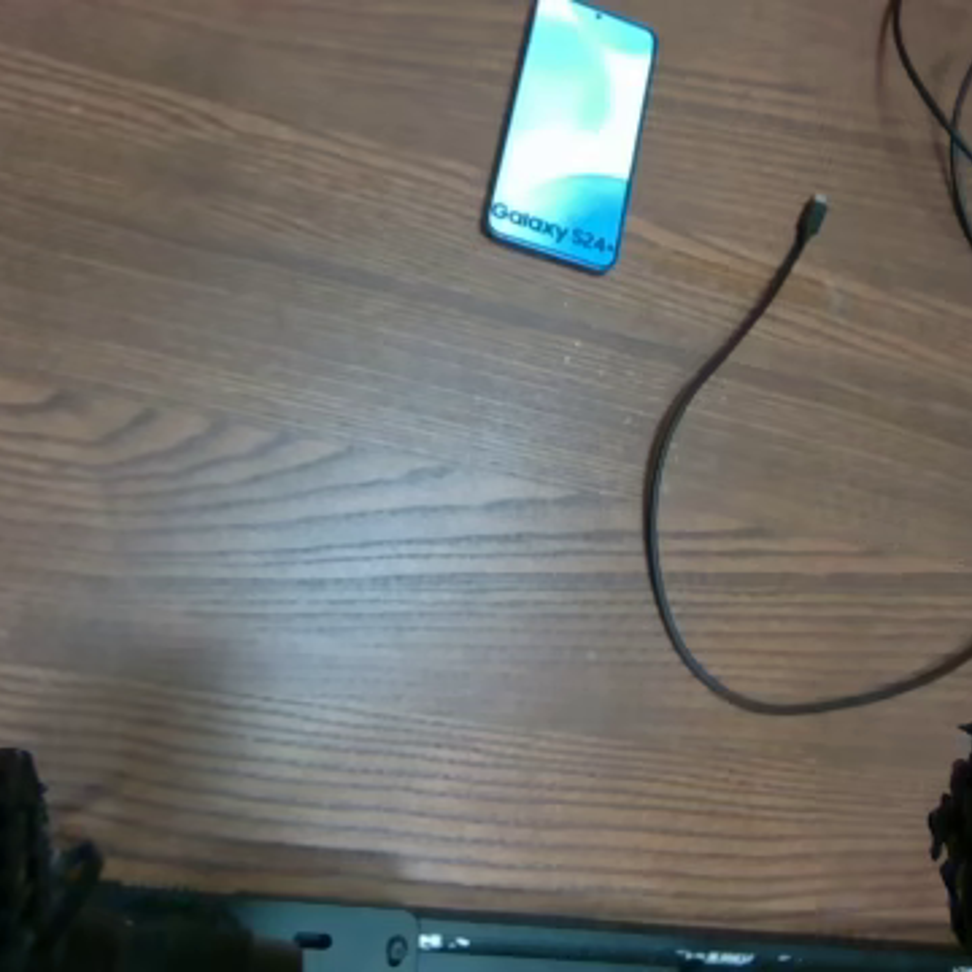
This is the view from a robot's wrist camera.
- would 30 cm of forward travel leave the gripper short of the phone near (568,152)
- Yes
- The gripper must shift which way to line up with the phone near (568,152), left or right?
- It's right for the phone near (568,152).
